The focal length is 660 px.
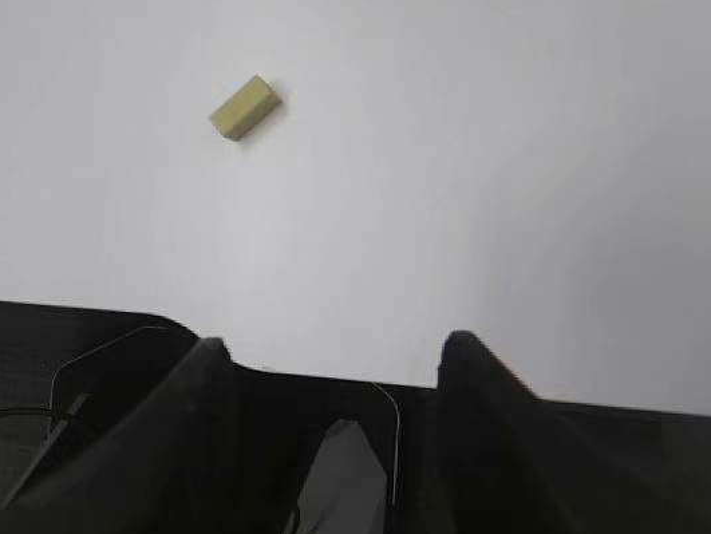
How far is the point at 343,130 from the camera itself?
1.035ft

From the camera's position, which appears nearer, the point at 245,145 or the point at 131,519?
the point at 131,519

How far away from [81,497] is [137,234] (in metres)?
0.274

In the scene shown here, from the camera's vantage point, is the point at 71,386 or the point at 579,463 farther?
the point at 71,386

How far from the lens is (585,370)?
1.022 ft

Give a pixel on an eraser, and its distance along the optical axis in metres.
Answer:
(244, 106), 0.300 metres

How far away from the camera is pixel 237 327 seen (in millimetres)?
328

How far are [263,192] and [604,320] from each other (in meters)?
0.173

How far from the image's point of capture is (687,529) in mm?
66

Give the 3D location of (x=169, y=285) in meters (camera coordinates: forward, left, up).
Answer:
(0.331, 0.094, -0.009)

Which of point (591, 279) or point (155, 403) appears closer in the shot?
point (155, 403)

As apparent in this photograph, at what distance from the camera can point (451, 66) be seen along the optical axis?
0.308 metres

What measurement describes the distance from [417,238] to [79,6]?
0.204 metres

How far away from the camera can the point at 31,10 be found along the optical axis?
32.7 cm

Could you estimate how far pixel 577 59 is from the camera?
302 mm

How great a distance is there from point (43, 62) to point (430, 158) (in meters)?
0.201

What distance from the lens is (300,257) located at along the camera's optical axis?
0.322m

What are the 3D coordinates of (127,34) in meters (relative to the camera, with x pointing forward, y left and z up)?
(0.323, 0.113, 0.116)
